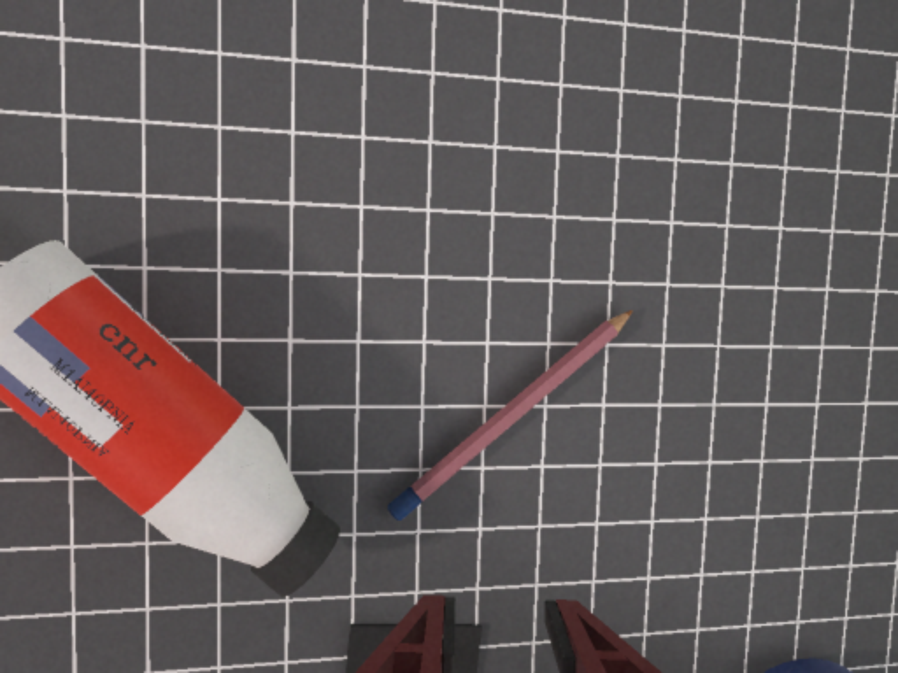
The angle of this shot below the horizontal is 77°.
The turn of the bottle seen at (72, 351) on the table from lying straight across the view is 46°.
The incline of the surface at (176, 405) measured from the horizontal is 38°.
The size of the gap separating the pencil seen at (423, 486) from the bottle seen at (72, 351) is 0.023 meters.
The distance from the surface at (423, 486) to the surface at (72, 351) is 0.129 meters.
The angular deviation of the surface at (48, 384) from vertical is 80°.
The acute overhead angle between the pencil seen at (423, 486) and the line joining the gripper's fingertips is 40°.
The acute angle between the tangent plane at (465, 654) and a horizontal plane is 0°.
